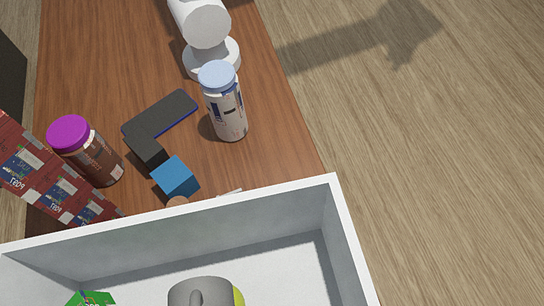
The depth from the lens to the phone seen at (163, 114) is 688 millimetres.
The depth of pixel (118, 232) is 416 millimetres.
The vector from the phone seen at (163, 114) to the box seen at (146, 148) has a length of 118 millimetres.
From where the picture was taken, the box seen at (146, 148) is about 590 millimetres away.
